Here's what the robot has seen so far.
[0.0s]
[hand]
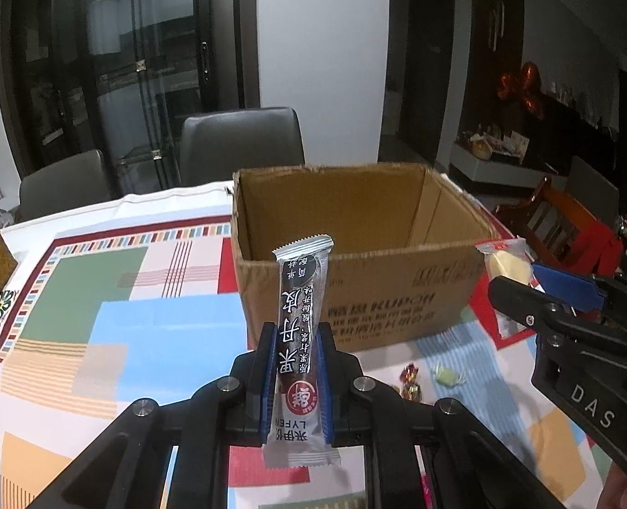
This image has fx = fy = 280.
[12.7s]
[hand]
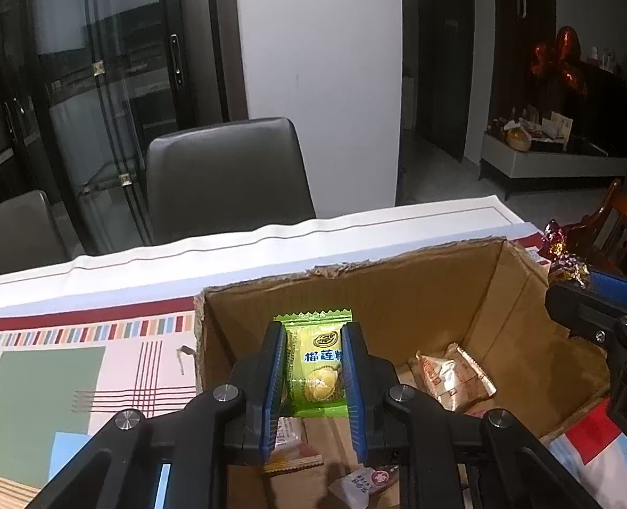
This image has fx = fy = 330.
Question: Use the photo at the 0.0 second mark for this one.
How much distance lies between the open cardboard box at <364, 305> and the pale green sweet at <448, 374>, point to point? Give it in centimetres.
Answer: 13.9

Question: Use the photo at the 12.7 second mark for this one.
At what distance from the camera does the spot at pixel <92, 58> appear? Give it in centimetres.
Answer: 88.7

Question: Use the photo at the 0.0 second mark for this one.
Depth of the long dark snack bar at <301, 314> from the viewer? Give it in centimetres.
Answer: 11.5

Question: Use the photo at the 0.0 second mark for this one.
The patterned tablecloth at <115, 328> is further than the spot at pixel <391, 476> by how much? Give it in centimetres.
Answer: 24.7

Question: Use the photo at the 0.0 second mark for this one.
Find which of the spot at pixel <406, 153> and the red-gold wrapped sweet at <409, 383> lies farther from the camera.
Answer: spot at pixel <406, 153>

